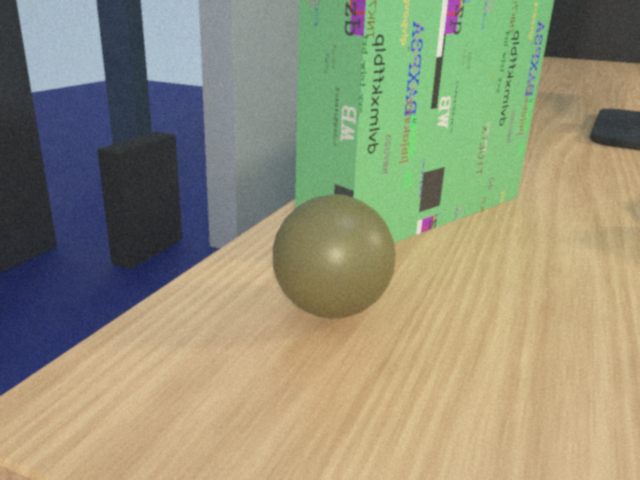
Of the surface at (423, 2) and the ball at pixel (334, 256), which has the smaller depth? ball at pixel (334, 256)
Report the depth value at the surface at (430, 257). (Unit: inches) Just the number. 13.9
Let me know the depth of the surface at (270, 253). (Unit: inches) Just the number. 13.8
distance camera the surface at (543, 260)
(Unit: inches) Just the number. 14.0
